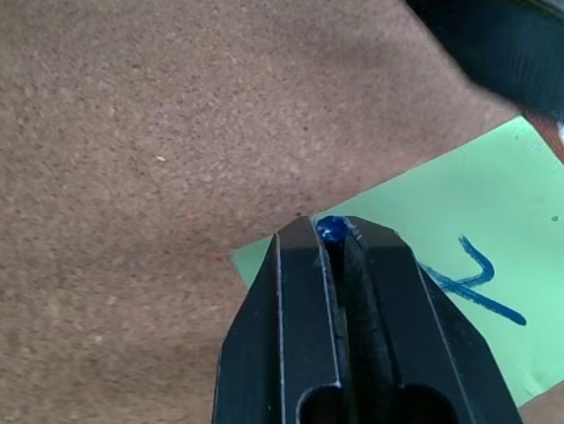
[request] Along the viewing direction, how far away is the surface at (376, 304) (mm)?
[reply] 69
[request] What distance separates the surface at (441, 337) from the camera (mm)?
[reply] 65
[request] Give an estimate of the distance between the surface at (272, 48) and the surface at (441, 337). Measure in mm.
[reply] 195
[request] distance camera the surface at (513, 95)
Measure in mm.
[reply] 106
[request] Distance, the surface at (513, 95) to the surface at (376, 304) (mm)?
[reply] 63
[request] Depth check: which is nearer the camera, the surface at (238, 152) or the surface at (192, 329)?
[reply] surface at (192, 329)
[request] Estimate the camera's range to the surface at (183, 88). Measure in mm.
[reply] 208
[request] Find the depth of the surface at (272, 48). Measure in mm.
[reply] 236
